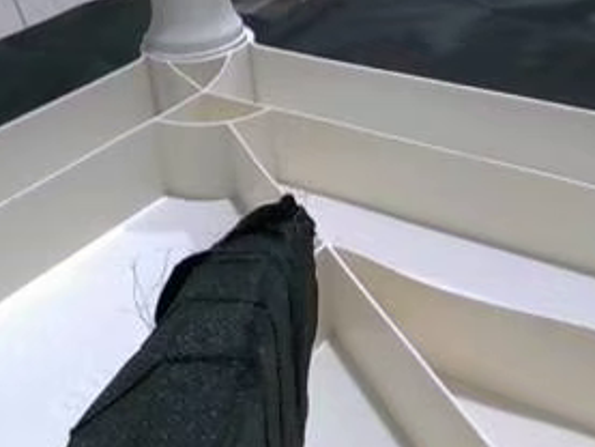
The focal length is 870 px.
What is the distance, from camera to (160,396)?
7.1 cm

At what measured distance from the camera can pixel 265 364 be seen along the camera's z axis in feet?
0.25

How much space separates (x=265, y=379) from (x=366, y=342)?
165 mm

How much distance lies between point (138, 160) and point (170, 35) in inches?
2.89

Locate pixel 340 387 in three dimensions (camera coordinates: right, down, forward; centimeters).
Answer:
(1.2, 4.4, 23.9)

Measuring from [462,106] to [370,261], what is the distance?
0.10 metres

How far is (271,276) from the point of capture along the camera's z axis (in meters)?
0.09

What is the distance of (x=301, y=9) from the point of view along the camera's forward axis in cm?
53.1

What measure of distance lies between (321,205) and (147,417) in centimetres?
26.1

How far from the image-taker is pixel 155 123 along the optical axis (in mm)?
337

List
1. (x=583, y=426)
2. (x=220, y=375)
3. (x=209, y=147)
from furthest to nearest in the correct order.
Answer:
(x=209, y=147)
(x=583, y=426)
(x=220, y=375)

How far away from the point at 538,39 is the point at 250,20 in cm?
17.3

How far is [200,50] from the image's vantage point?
1.251 feet

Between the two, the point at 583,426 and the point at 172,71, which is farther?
the point at 172,71

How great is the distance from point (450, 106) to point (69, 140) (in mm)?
156

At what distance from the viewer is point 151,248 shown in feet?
1.04

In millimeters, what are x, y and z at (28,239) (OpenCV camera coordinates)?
(-89, 5, 304)

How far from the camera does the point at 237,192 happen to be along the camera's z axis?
33.5 cm

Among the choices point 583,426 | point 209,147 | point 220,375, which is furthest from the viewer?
point 209,147

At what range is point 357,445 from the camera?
22.1 cm

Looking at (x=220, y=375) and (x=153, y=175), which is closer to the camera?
(x=220, y=375)

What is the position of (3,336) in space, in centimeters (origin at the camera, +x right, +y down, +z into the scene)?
(-9.0, 3.4, 28.3)
